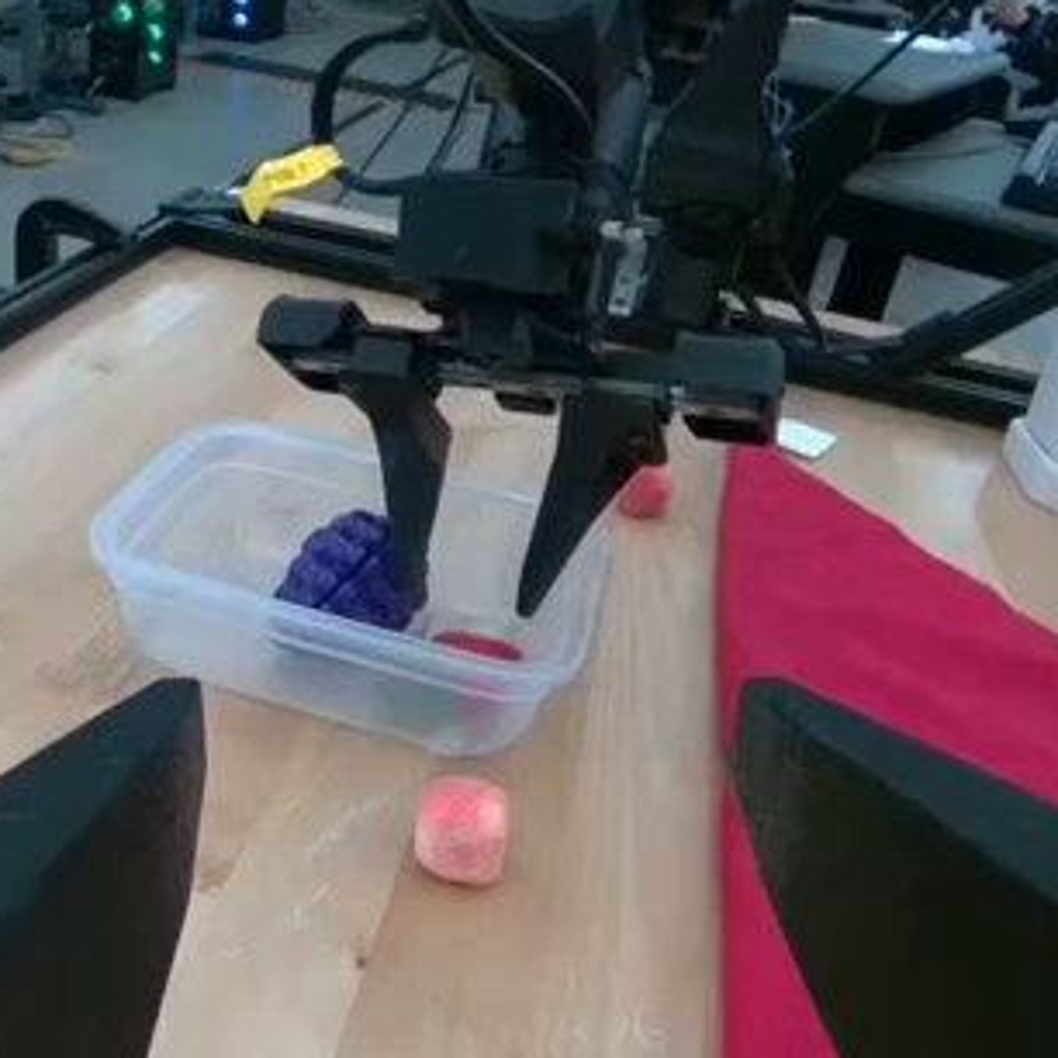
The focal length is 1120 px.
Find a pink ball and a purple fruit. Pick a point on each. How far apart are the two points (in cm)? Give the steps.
Pink ball: at (461, 824), depth ~ 32.5 cm
Purple fruit: at (340, 582), depth ~ 39.7 cm
Gap in the image plane ~ 7.8 cm
Depth gap = 39.7 - 32.5 = 7.2 cm
Straight-line distance = sqrt(gap in the image plane**2 + depth gap**2) = sqrt(7.8**2 + 7.2**2) = 10.6 cm
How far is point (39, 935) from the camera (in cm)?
6.8
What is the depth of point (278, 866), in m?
0.33
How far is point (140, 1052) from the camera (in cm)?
8.9
